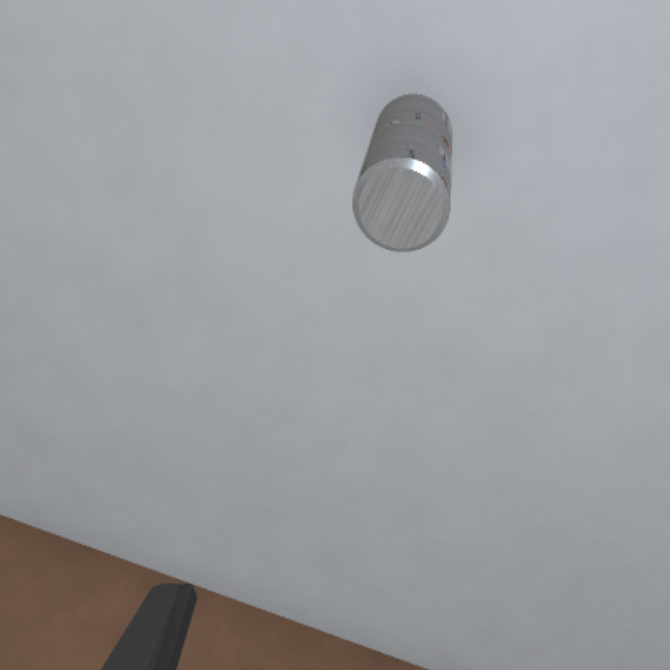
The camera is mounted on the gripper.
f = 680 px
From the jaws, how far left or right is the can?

Left: 0.019 m.

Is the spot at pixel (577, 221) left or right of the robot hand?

Right.

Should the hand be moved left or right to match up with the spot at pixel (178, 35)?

Left.

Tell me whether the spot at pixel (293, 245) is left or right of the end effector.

Left.

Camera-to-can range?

0.350 m.

